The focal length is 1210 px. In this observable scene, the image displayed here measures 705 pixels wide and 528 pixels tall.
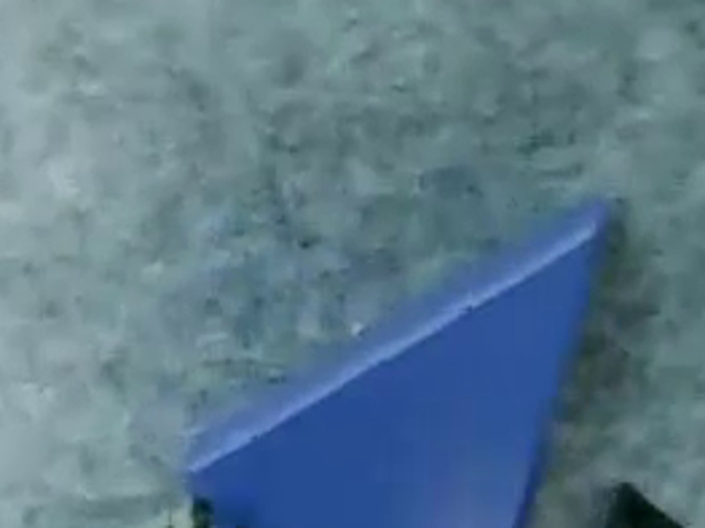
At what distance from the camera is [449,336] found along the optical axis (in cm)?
12.4

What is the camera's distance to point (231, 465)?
0.422 ft

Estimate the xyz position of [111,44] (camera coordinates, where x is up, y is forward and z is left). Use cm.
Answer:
(2.5, 13.8, 2.7)

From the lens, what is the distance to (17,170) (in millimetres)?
143

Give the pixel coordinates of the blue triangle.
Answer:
[411,475]

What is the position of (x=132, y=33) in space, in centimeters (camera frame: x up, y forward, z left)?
(2.6, 13.8, 2.5)

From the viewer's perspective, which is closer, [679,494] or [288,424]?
[288,424]

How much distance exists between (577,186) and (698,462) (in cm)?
3.9

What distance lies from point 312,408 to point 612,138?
4.7cm

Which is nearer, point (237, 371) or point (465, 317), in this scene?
point (465, 317)

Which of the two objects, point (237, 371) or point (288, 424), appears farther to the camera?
point (237, 371)

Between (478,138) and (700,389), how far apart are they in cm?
4.1

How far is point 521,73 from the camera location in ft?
0.450

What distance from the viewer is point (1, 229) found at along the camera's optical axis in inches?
5.69

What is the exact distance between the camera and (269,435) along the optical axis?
12.8cm

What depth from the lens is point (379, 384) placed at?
0.125 meters

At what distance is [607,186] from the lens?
140 mm
